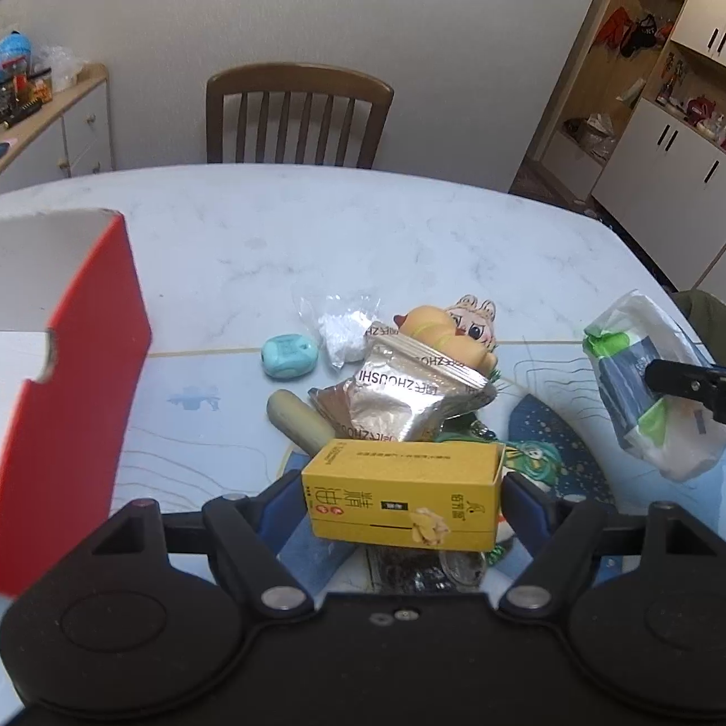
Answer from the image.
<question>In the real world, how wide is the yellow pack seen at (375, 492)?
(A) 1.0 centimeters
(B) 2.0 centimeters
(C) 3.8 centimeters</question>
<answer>(C)</answer>
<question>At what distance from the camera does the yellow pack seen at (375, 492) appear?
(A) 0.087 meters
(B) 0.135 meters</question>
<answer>(B)</answer>
